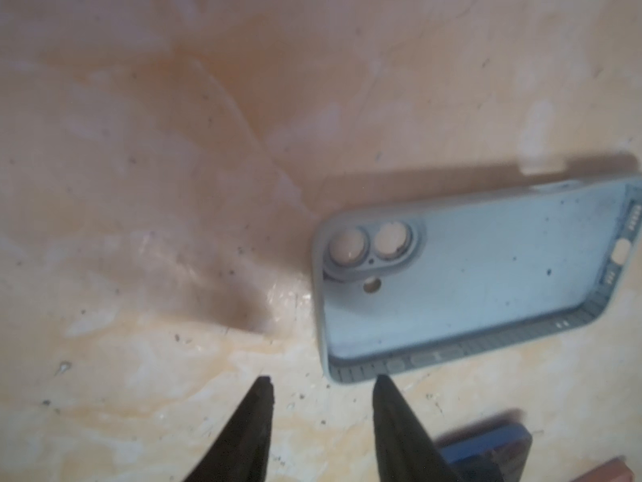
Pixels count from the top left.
> Tell me if the point at 209,112 is beyond 0.16m from the camera. Answer yes or no.
No
> How far away does the point at 146,411 sit from the point where this was shot? Report lengths in m. A rough figure will do. Reply in plain English.
0.11m or so.
> From the camera's point of view, how much farther is the point at 393,352 than the point at 153,50? Report lengths in m. A rough figure will do. Reply in plain English.
It's 0.06m farther away.
> Checking: how far is the point at 361,312 from my camera right now? Report lengths in m. A rough figure will do. Reply in plain English.
I'd estimate 0.12m.
> is the camera less than 0.062m away from the point at 485,317
Answer yes or no.
No
> Along the viewing direction, how far away is the point at 449,443? Report lengths in m. A rough figure will do. Reply in plain English.
Maybe 0.17m.
